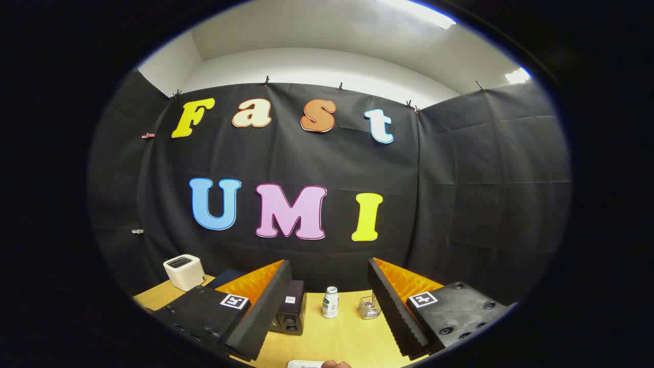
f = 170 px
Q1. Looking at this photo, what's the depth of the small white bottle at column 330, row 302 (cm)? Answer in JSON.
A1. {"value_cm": 45.6}

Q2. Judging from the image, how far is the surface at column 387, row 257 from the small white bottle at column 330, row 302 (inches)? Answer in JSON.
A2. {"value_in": 22.2}

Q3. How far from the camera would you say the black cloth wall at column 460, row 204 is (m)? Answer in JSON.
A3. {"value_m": 0.722}

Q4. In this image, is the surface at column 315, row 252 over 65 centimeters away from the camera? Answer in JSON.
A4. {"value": true}

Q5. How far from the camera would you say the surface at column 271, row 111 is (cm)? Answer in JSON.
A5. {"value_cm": 82.3}

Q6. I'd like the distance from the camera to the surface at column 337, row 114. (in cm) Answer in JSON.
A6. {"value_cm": 90.6}

